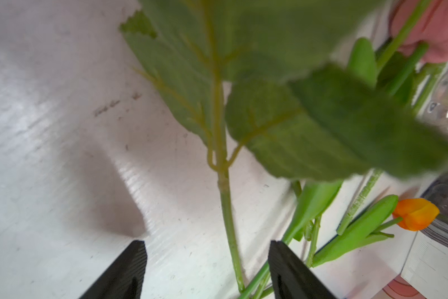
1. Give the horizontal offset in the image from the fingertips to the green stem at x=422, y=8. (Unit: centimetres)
10.1 centimetres to the right
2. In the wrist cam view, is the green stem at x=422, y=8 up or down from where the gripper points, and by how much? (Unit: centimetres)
10.2 centimetres up
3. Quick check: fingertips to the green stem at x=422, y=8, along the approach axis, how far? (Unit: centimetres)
about 4.3 centimetres
